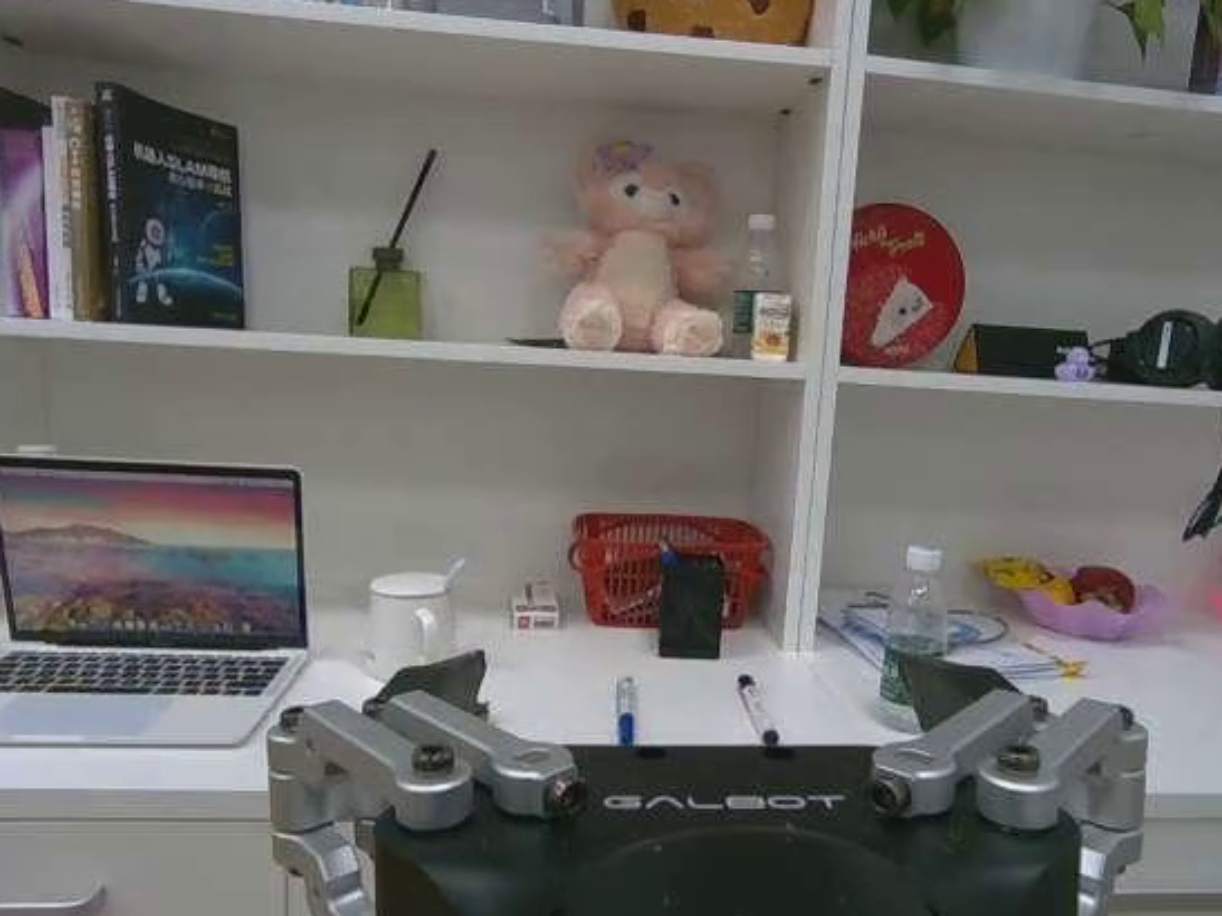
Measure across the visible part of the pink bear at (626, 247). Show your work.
Actual size ≈ 21.3 cm
Endpoints: (548, 243), (715, 252)
Size in pixels = √((715 − 548)² + (252 − 243)²) = 167 px
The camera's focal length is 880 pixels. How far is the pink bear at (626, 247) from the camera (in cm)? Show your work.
Depth = focal length × actual size ÷ size in pixels = 880 × 21.3 ÷ 167 = 112.2 cm
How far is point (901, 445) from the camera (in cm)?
127.6
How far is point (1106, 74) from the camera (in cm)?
117.4
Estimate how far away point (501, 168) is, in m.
1.158
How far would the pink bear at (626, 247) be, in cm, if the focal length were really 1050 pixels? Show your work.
Depth = focal length × actual size ÷ size in pixels = 1050 × 21.3 ÷ 167 = 133.9 cm
